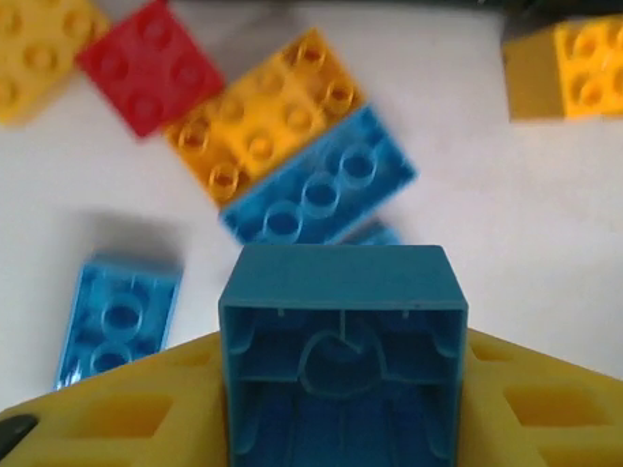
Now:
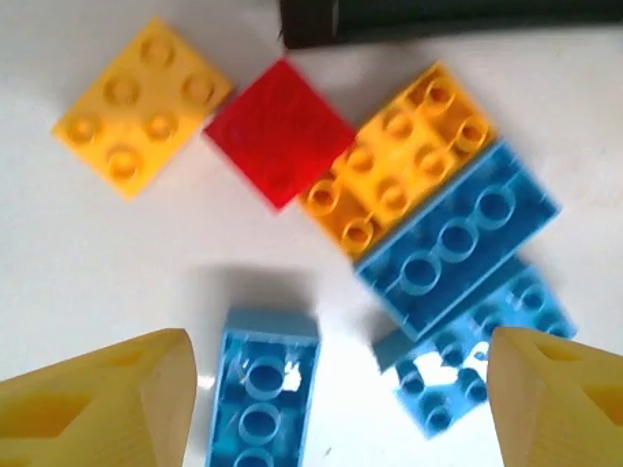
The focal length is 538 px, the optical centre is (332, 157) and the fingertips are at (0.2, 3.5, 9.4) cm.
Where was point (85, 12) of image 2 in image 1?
out of view
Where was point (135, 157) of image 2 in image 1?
[11, 86]
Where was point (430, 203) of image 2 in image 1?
[295, 157]
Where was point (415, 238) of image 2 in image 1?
[279, 190]
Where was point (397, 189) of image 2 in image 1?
[265, 142]
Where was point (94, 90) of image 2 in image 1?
out of view
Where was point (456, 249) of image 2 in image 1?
[318, 204]
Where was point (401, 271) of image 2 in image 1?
[264, 220]
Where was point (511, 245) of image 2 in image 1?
[370, 204]
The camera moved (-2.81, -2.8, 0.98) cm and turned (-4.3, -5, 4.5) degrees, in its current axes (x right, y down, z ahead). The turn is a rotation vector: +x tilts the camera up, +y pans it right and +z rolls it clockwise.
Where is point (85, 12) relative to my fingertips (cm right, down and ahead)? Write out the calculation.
Match in image 1: out of view, so can't triangulate
Estimated depth: about 17.5 cm
Right of the camera = (x - centre x) * depth / focal length = (85 - 332) * 17.5 / 538 = -8.0 cm
Down from the camera = (y - centre y) * depth / focal length = (12 - 157) * 17.5 / 538 = -4.7 cm
Offset = (right, down, depth) - fingertips = (-8.0, -4.7, 17.5) - (0.2, 3.5, 9.4) = (-8.2, -8.2, 8.1) cm
Between the fingers? no
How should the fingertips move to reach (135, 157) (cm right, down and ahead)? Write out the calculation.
Match in image 1: (11, 86)
Lens distortion: small
Corrected for the turn = (11, 86) rotated by (4.3, 5, -4.5) degrees = (63, 72)
Shift in y = 72 - 157 = -85 px
Pixels from centre = 72 - 157 = -85 px
Depth = (focal length * move down - pixels from centre * move ahead) / shift = (538 * (-2.8) - (-85) * 0.98) / (-85) = (-1506.4 - (-83.3)) / (-85) = -1423.1 / (-85) = 16.7 cm
Right of the camera = (x - centre x) * depth / focal length = (135 - 332) * 16.7 / 538 = -6.1 cm
Down from the camera = (y - centre y) * depth / focal length = (157 - 157) * 16.7 / 538 = 0.0 cm
Offset = (right, down, depth) - fingertips = (-6.1, 0.0, 16.7) - (0.2, 3.5, 9.4) = (-6.3, -3.5, 7.3) cm
Between the fingers? no
